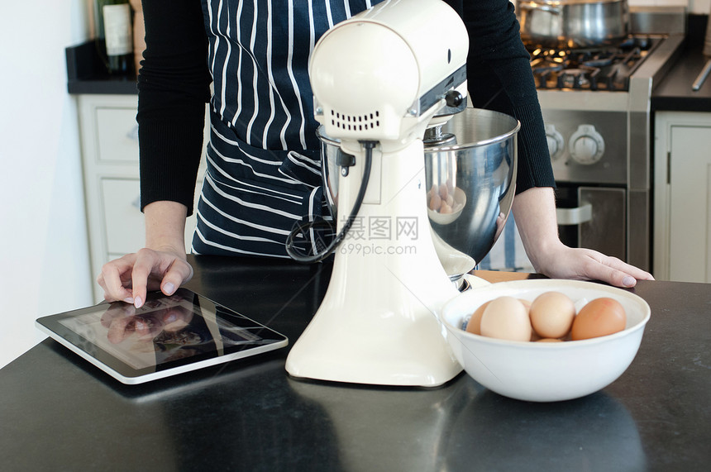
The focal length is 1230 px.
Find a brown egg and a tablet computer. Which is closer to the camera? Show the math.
Brown egg: pixel (598, 319), depth ≈ 126.9 cm
Tablet computer: pixel (159, 336), depth ≈ 146.3 cm
Compare the depths: 126.9 < 146.3
Closer to the camera: brown egg
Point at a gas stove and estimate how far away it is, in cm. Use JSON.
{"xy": [606, 131], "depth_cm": 276.4}
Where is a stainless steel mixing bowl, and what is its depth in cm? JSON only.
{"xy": [457, 179], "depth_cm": 140.1}
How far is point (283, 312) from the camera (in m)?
1.557
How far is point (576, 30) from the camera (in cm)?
311.1
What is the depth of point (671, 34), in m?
3.296
